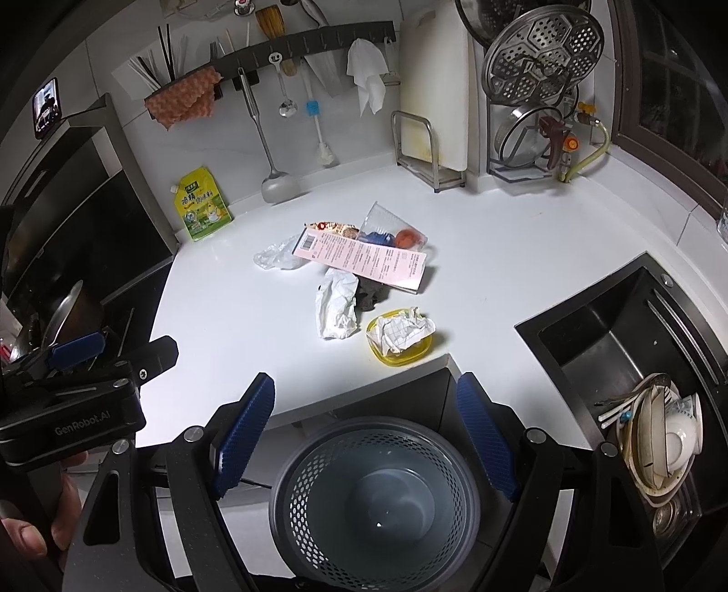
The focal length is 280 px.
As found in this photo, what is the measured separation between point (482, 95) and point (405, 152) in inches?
11.36

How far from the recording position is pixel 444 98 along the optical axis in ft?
1.32

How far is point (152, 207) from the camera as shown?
0.53m

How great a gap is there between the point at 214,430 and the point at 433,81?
62.6 cm

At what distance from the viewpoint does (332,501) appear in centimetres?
43.8

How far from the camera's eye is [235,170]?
597 millimetres

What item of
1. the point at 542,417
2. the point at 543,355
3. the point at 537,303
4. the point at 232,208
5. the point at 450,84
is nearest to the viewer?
the point at 542,417

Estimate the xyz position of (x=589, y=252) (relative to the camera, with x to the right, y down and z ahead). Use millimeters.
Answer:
(412, -106, 383)

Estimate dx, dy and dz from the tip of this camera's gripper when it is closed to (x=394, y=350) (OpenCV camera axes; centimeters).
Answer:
(3.0, 0.6, 16.4)

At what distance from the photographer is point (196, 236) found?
637mm

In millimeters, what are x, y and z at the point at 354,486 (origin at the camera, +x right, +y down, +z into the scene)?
(-24, 368, 504)

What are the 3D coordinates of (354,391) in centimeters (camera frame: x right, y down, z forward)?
(-1.3, 9.4, 31.5)

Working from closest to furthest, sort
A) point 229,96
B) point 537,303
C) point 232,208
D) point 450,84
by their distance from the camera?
1. point 537,303
2. point 450,84
3. point 229,96
4. point 232,208

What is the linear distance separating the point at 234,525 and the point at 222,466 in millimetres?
1212

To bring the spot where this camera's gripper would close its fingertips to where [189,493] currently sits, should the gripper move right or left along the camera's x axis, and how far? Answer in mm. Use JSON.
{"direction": "left", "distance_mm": 47}

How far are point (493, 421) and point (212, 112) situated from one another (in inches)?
26.89

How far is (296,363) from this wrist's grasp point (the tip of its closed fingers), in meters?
0.24

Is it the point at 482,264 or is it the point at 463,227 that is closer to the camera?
the point at 482,264

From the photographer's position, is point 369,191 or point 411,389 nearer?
point 411,389

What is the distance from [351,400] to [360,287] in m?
0.15

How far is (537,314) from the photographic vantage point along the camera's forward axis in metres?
0.33

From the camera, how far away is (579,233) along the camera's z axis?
0.42 metres

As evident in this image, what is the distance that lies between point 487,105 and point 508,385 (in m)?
0.52

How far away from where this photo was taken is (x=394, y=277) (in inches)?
14.96

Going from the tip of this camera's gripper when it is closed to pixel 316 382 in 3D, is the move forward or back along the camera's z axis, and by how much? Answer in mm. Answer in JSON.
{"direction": "forward", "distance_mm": 194}

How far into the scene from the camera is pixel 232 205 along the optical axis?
0.65 metres

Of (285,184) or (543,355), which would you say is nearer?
(543,355)
